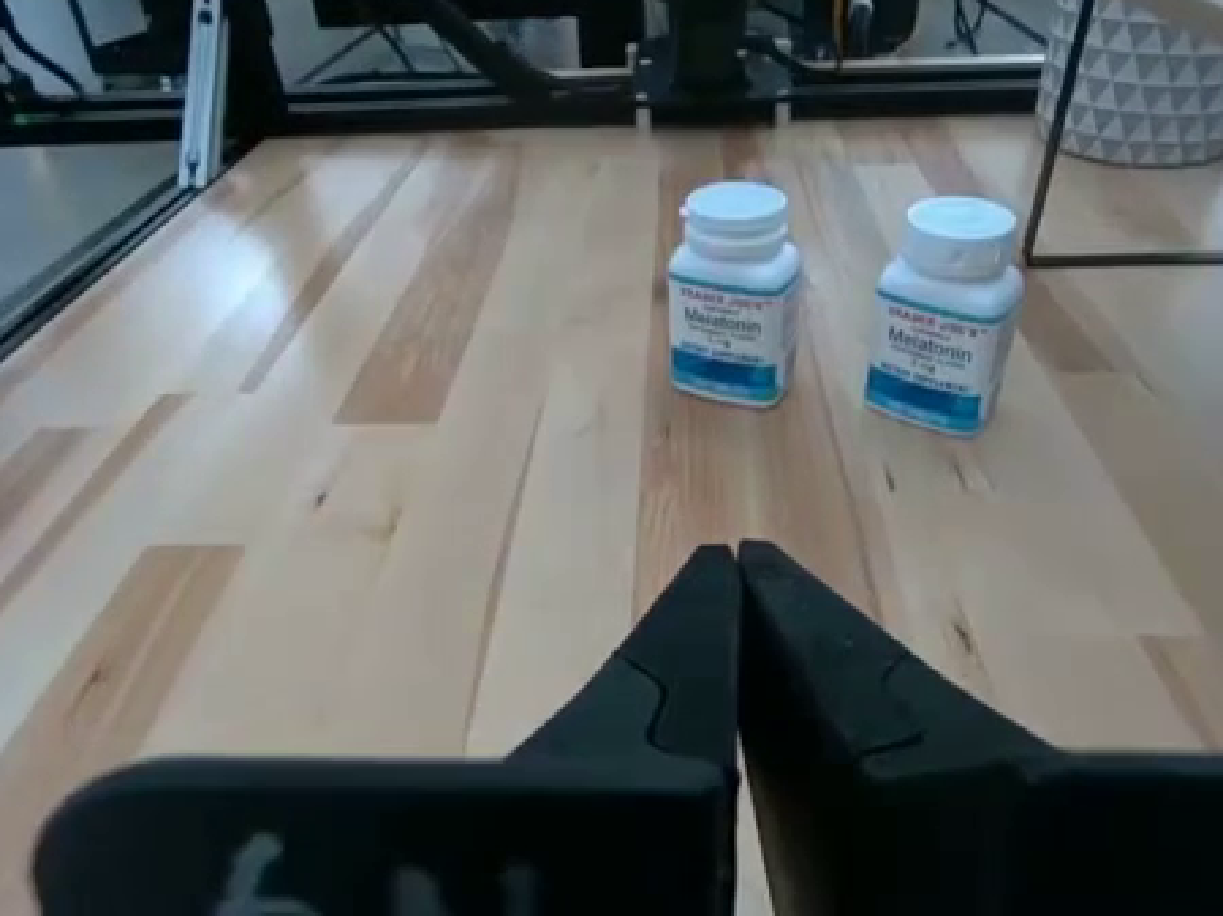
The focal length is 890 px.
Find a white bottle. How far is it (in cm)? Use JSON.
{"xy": [952, 278], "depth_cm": 31.7}
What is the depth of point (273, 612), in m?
0.29
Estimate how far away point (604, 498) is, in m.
0.33
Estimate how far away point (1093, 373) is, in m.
0.39
